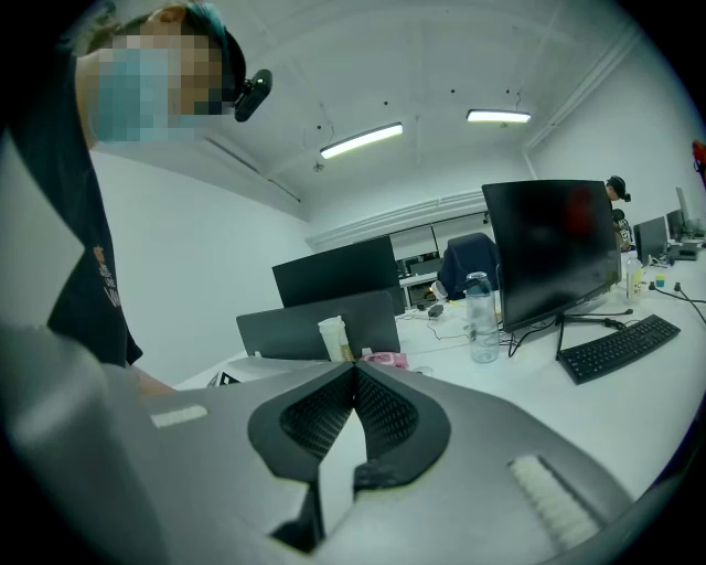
The distance between the lens and point (393,181) is 10 ft.
Point (406,222) appears at a camera distance of 10 ft.
The difference in camera distance, point (343,162) minus point (255,259), is 3 ft.
From the viewpoint of this photo, point (349,173) is 11 ft away.
